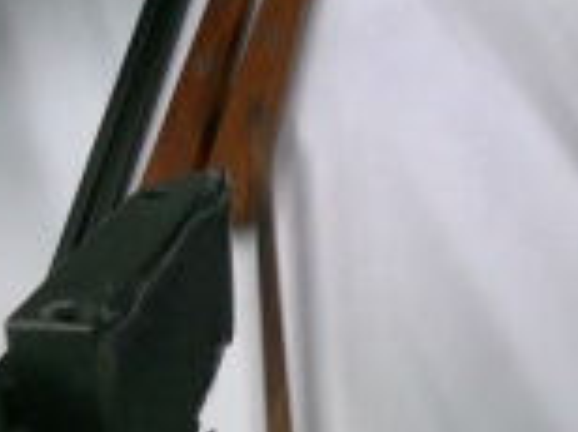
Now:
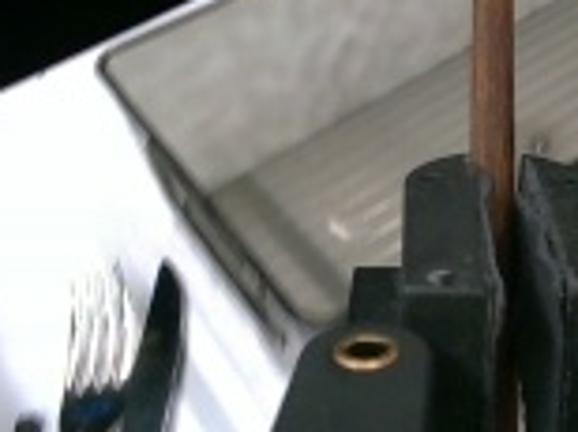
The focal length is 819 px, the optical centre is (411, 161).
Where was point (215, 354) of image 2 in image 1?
out of view
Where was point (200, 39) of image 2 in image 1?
out of view
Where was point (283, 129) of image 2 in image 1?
out of view
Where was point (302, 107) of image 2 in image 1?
out of view
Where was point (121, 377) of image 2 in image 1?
out of view
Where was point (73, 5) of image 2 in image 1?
out of view
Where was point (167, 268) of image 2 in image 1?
out of view
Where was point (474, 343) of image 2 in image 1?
on the gripper
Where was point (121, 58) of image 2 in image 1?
out of view
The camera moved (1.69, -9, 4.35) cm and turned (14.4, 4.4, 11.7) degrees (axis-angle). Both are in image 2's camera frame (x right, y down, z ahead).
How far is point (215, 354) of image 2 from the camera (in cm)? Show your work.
In image 1: out of view, so can't triangulate
Depth: about 27.2 cm
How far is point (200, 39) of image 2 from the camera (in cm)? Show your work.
In image 1: out of view, so can't triangulate
Depth: about 29.7 cm
